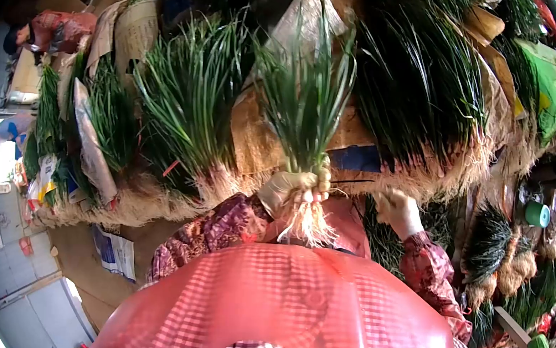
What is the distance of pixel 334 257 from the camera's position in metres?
0.259

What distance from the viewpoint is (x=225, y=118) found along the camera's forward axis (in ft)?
1.582

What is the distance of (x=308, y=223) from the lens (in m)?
0.339

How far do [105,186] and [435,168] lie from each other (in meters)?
1.153

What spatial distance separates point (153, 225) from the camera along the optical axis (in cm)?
151.5

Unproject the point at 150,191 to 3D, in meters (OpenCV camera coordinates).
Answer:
(-0.503, 0.062, 0.755)

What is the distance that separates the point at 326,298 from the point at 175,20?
0.862 m

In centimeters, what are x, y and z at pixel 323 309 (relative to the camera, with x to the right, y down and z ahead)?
(4.2, 12.7, 17.4)

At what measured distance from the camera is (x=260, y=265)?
0.749 ft

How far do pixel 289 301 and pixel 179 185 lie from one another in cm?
59.2

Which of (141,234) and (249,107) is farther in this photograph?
(141,234)

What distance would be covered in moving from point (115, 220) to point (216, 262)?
1042 mm

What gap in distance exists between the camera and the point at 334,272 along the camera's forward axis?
8.69 inches

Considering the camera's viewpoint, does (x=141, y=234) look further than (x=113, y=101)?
Yes

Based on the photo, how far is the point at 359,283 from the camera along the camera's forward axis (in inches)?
8.32

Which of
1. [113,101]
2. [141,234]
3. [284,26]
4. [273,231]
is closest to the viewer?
[273,231]

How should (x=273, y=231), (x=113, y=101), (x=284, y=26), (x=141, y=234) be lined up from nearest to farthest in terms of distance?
(x=273, y=231)
(x=284, y=26)
(x=113, y=101)
(x=141, y=234)

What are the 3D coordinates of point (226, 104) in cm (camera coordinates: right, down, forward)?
(-12.0, -16.0, 47.5)

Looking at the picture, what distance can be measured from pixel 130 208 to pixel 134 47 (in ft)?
2.130

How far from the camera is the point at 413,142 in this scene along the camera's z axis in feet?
1.523

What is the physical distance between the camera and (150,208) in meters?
0.855

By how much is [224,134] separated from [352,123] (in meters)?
0.311
